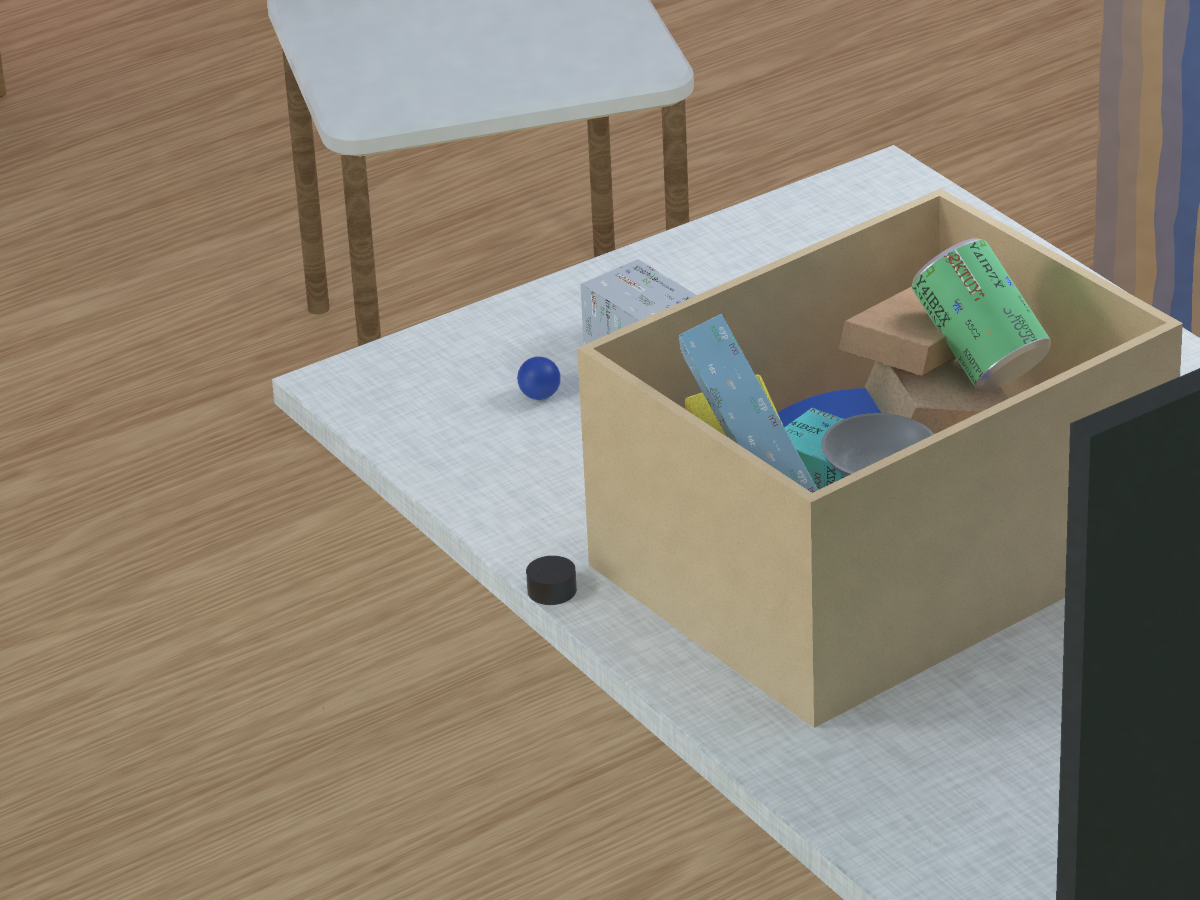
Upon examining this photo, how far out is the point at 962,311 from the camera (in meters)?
3.20

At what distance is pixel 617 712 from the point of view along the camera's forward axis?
4213mm

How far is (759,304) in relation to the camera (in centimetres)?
329.1

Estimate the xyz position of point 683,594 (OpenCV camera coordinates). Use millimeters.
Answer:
(69, 120, 3199)

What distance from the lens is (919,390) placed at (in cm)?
320.3

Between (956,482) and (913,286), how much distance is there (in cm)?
22.0

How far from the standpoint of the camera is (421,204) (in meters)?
5.16

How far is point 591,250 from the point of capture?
5043mm

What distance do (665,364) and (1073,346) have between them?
1.159 ft

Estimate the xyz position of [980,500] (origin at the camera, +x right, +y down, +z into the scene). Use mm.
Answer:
(307, 41, 3117)

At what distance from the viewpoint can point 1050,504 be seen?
10.421 feet

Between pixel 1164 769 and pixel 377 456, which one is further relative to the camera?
pixel 377 456

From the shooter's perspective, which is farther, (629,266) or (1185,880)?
(629,266)

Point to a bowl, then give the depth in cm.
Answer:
[869,440], 318.6 cm

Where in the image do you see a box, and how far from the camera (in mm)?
[897, 335], 3193 mm

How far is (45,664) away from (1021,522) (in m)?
1.53

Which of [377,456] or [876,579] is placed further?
[377,456]

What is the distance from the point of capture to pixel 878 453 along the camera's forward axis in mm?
3175

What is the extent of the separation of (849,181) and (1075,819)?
1.33 meters
